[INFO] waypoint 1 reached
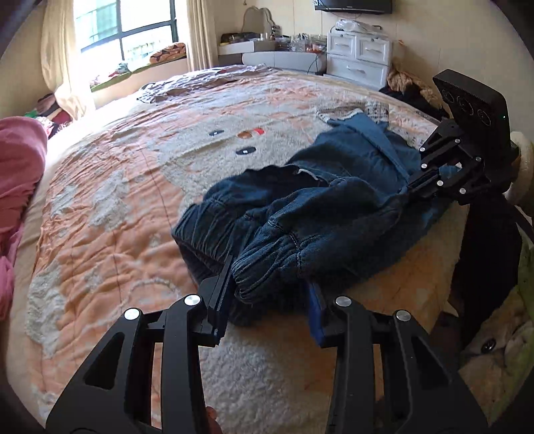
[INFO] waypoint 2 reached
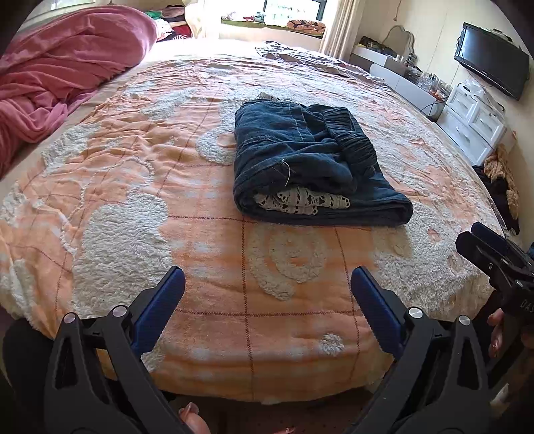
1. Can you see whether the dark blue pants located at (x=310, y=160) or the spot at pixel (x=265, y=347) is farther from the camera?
the dark blue pants located at (x=310, y=160)
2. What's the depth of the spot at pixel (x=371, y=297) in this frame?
84 millimetres
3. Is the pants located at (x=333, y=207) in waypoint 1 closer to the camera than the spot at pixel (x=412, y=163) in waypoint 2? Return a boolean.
true
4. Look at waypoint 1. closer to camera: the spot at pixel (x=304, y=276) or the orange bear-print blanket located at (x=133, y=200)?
the spot at pixel (x=304, y=276)
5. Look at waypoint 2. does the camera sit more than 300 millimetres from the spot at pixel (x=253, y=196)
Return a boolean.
false
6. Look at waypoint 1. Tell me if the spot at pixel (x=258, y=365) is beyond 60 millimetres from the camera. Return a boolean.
true
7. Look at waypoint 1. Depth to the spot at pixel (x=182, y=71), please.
2143 millimetres
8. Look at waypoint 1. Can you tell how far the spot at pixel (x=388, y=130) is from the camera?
350 millimetres
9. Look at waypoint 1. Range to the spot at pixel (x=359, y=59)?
1081 millimetres
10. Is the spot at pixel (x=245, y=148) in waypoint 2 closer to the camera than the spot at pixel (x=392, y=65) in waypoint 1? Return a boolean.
true
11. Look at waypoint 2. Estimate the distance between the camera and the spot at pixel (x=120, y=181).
173 millimetres
